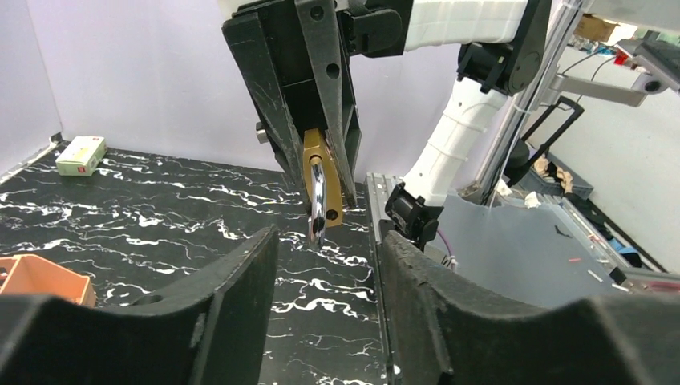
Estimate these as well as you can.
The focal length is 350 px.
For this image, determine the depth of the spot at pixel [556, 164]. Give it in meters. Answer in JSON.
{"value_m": 2.842}
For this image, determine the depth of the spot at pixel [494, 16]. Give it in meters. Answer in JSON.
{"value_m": 0.394}
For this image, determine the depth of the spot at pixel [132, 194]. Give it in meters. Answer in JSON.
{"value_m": 0.679}
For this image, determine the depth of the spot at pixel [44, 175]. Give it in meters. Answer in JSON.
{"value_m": 0.679}
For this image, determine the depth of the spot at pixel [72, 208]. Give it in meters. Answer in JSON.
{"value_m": 0.619}
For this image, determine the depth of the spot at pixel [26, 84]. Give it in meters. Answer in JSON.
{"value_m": 0.700}
